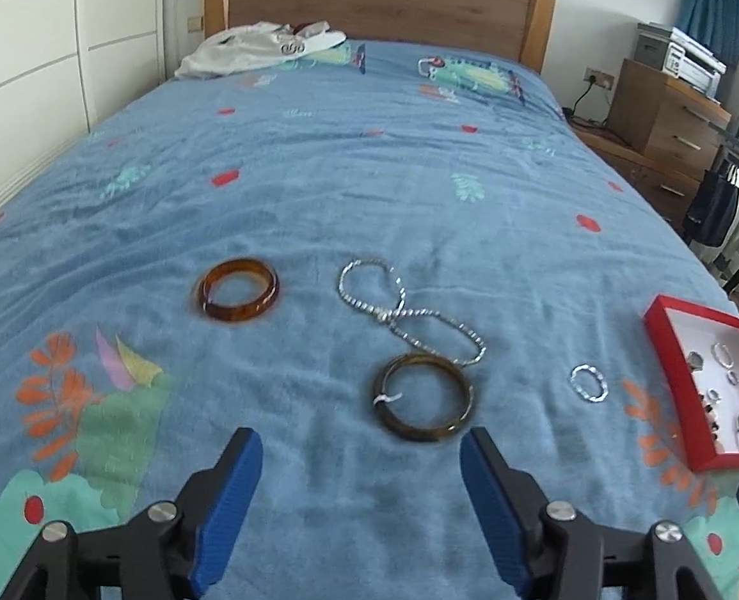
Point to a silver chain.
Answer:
[411,313]

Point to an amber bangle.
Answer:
(238, 299)

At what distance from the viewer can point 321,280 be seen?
14.44 inches

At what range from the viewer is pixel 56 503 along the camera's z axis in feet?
0.618

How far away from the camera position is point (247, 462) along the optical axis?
0.325ft

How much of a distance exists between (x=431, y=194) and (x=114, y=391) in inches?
17.56

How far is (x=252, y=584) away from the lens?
0.592 feet

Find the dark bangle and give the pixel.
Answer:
(423, 397)

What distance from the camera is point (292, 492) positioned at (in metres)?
0.230

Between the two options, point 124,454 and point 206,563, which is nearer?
point 206,563

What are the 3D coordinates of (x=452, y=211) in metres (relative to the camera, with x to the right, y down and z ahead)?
(0.107, -0.116, 0.494)

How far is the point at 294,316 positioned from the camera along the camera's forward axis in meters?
0.333

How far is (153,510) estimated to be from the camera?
0.220ft

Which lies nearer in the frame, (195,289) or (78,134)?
(195,289)

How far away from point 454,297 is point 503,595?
259 millimetres

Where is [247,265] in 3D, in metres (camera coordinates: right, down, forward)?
(-0.118, -0.034, 0.367)

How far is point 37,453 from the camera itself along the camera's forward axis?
21.1cm

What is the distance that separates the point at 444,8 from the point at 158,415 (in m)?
1.821

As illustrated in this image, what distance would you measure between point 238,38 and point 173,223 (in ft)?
4.010

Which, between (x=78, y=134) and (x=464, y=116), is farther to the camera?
(x=78, y=134)
